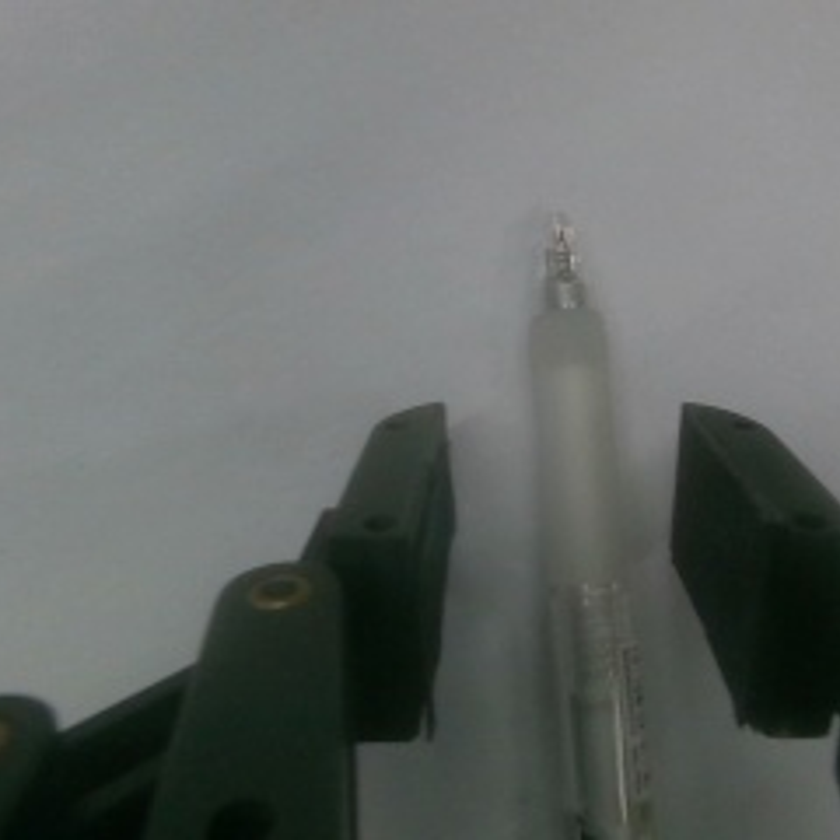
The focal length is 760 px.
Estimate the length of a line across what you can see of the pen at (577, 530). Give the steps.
True size ~ 1.3 cm
Edge pixels: (539, 534), (622, 526)
Size in pixels = sqrt((622 - 539)**2 + (534 - 526)**2) = 83 px
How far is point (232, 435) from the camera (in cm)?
11.6
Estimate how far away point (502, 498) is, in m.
0.12
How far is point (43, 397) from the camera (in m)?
0.12
